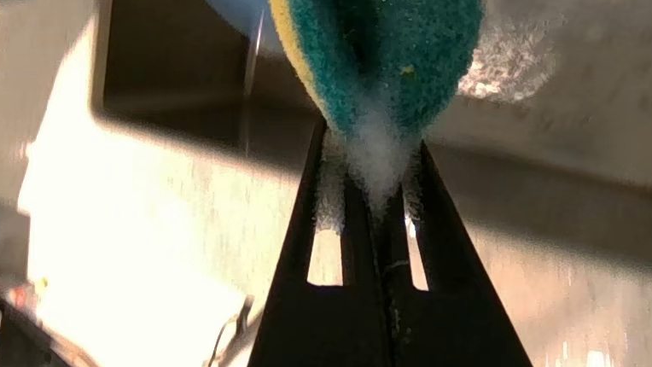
<question>Is the distance from the camera to the spot at pixel (637, 303) greater than the distance to the spot at pixel (629, 220)? True or false?</question>
<answer>False</answer>
<question>Depth to the spot at pixel (565, 305), please. Roughly is fine. Reply in plain English.</question>
<answer>The camera sees the spot at pixel (565, 305) at a depth of 317mm.</answer>
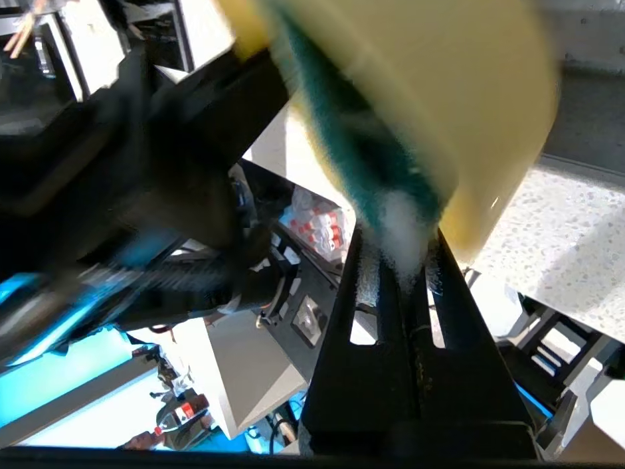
<question>Is the distance from the camera to the spot at pixel (272, 361) greater than the distance to the spot at pixel (66, 404)? True or false?</question>
<answer>False</answer>
<question>Depth to the spot at pixel (52, 378), please. Roughly is fine. Reply in plain English.</question>
<answer>The camera sees the spot at pixel (52, 378) at a depth of 3741mm.</answer>
